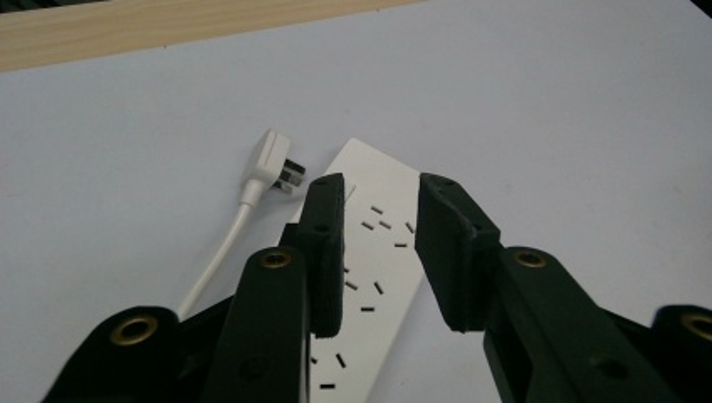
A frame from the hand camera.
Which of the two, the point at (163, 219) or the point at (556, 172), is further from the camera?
the point at (556, 172)
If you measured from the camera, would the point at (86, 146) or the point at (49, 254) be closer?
the point at (49, 254)
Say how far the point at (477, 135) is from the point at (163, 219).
about 24.1cm
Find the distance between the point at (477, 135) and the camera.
about 29.7cm
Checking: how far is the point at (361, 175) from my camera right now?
about 23.9cm
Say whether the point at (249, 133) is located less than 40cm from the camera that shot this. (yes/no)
yes
